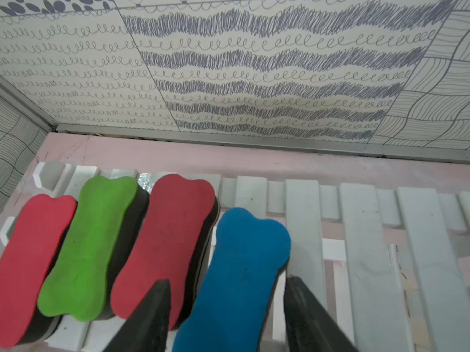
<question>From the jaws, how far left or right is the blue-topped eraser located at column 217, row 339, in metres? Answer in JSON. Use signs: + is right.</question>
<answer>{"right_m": -0.003}</answer>
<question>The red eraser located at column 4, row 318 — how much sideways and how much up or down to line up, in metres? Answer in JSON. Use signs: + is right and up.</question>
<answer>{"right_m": -0.109, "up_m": -0.028}</answer>
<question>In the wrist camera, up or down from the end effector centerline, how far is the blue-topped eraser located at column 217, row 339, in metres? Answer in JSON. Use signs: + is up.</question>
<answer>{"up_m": -0.016}</answer>
